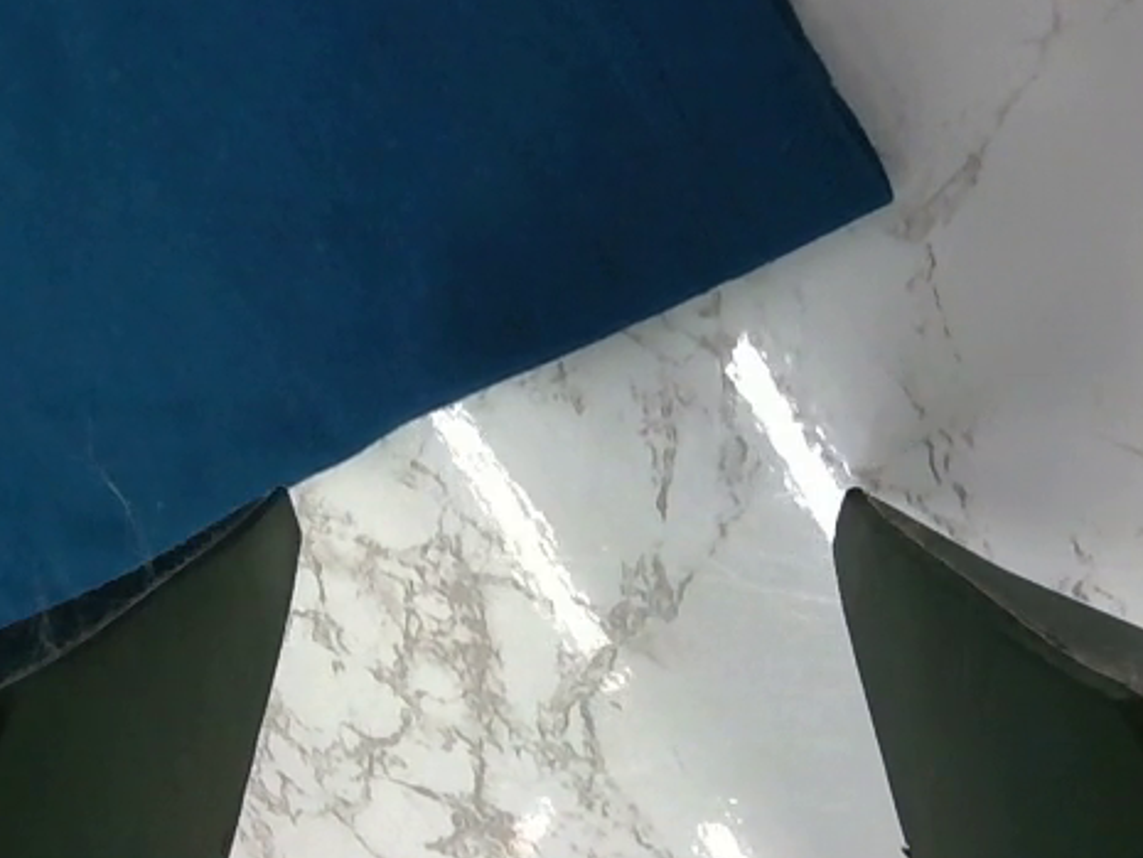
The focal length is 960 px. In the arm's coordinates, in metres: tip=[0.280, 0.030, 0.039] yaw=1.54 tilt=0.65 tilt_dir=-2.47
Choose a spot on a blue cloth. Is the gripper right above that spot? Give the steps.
Blue cloth: at (239, 126)
Going straight down, the gripper lands at: (635, 446)
Error right in the picture: about -0.080 m
Error up in the picture: about 0.054 m
Picture right, in the arm's axes = (cos(yaw), sin(yaw)) = (cos(1.54), sin(1.54)) = (0.031, 1.000)
Picture up, in the arm's axes = (-sin(yaw), cos(yaw)) = (-1.000, 0.031)
Move = error right * picture right + error up * picture up = -0.080 * (0.031, 1.000) + 0.054 * (-1.000, 0.031) = (-0.056, -0.078) m
New position = tip + move = (0.280, 0.030) + (-0.056, -0.078) = (0.224, -0.048) m
Distance to move = sqrt((-0.056)^2 + (-0.078)^2) = 0.096 m
Lined up (within 0.02 m)? 0.096 >= 0.02, so no
